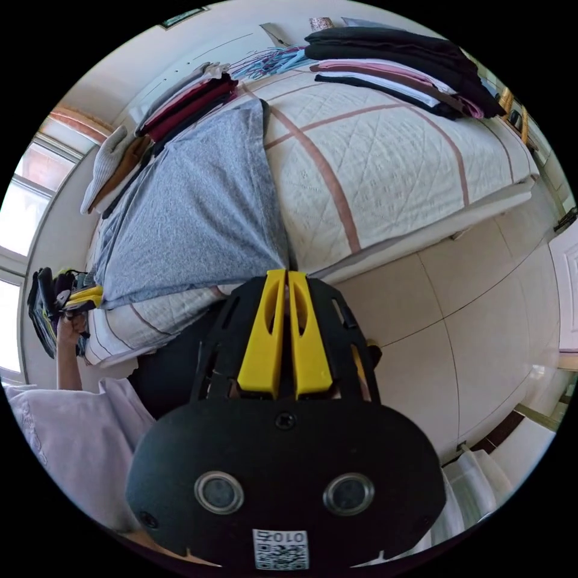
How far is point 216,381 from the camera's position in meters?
0.060

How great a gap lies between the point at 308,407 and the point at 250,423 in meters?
0.020

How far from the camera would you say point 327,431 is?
0.042m

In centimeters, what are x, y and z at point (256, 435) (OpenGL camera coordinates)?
(-1.0, -4.3, -4.1)

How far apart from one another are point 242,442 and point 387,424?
4.8 centimetres

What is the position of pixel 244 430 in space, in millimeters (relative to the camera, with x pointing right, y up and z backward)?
(-13, -42, -42)

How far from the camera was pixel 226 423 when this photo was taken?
4.3 cm

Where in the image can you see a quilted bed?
(385, 162)

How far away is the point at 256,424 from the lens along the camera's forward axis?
0.142ft

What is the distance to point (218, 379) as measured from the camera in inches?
2.39

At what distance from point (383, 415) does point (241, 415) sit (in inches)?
1.91

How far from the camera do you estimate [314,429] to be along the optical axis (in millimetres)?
42

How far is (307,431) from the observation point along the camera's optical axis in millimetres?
42

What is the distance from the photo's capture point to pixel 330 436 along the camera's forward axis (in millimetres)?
40

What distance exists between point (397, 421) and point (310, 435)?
0.031 meters
